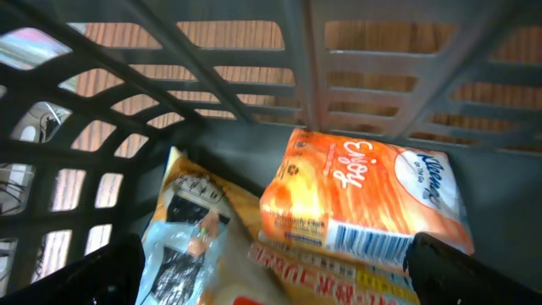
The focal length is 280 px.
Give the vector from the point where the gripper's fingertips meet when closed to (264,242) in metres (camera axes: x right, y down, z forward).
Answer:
(-0.003, 0.004, 0.020)

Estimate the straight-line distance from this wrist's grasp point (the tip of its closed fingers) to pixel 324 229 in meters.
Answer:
0.02

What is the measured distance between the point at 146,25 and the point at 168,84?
4.0cm

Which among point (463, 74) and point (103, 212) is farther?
point (103, 212)

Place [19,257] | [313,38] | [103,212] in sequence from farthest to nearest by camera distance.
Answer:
[103,212] → [19,257] → [313,38]

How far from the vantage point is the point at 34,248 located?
0.12 meters

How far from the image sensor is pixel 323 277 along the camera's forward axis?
0.360 ft

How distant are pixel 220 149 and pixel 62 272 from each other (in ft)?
0.32

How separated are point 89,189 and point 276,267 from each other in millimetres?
100

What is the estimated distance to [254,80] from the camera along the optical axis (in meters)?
0.09

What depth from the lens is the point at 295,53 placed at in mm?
71

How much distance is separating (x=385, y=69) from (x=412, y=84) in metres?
0.01

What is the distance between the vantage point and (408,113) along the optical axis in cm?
9.8

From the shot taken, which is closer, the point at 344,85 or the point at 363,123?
the point at 344,85

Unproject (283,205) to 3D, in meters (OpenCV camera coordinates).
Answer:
(0.004, 0.021, 0.108)

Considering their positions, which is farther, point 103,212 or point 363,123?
point 103,212

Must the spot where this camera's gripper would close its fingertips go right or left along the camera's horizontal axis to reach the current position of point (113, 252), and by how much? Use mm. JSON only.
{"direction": "left", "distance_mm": 47}

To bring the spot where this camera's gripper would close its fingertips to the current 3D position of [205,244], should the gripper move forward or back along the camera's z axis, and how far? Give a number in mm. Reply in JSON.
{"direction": "forward", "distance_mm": 24}

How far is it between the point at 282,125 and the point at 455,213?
3.23 inches

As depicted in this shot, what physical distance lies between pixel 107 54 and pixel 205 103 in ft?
0.15

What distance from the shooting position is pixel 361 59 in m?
0.07

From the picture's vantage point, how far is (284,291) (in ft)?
0.36

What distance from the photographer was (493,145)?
11.4 cm

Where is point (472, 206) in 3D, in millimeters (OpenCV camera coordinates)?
(94, 25, 129)

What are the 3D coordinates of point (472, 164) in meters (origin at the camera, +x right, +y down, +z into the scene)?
(0.094, 0.006, 0.129)

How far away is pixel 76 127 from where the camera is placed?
11.7cm

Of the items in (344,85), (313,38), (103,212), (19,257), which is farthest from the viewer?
(103,212)
